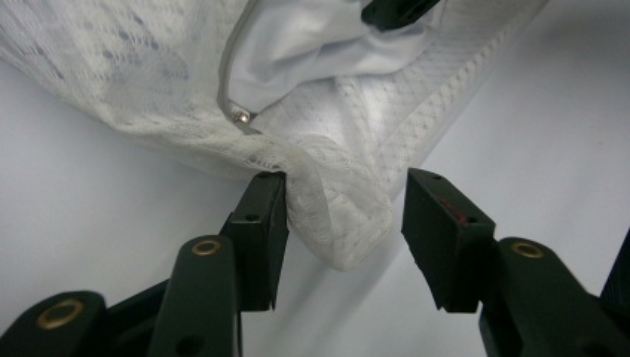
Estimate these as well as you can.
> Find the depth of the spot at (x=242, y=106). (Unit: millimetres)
roughly 130 millimetres
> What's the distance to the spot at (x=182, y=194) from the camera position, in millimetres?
roughly 154 millimetres
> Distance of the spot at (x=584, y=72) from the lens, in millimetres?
roughly 196 millimetres
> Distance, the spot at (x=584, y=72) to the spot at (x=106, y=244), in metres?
roughly 0.281 metres
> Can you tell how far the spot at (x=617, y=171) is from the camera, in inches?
roughly 7.1 inches
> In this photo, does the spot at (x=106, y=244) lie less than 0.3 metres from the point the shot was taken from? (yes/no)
yes
